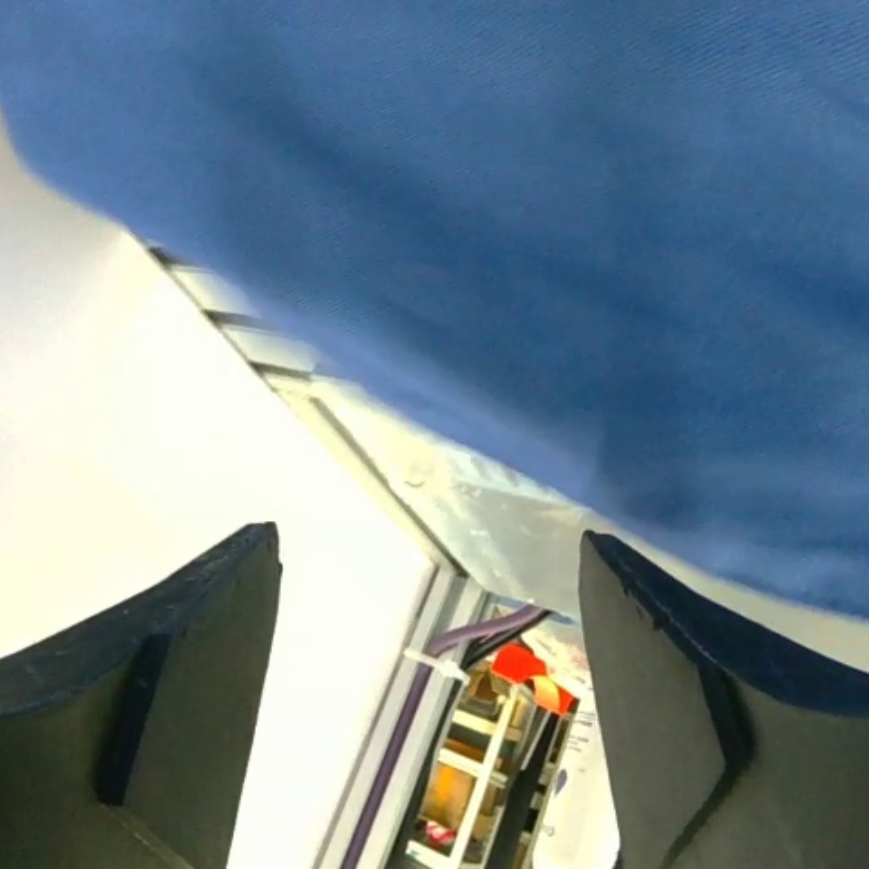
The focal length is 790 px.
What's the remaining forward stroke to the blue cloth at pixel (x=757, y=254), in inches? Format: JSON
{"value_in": 0.8}
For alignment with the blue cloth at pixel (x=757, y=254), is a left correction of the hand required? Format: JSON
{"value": false}
